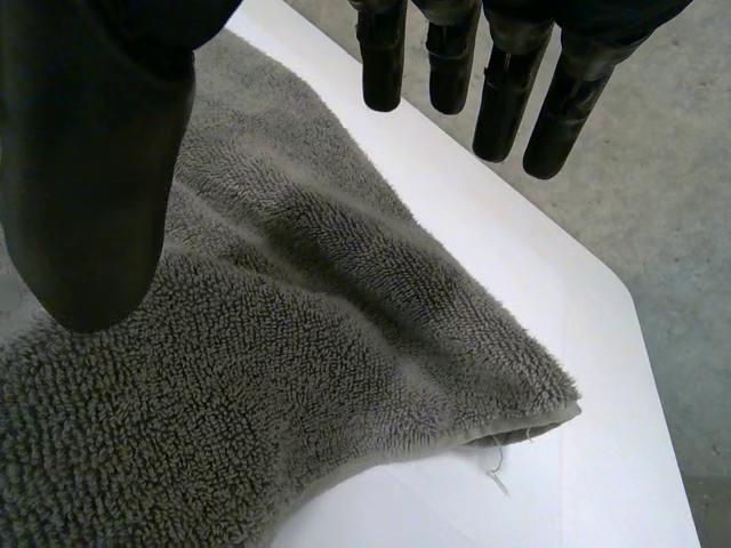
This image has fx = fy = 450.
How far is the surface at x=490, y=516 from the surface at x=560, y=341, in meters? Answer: 0.212 meters
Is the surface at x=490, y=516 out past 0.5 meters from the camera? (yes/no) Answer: no
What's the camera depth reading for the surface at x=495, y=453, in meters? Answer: 0.256 meters
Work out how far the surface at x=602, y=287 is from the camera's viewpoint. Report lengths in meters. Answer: 0.583 meters
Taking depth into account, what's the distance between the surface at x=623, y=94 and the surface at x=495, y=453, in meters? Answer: 0.518 meters
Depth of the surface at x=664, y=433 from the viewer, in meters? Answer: 0.412 meters
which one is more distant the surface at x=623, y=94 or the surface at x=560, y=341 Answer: the surface at x=623, y=94
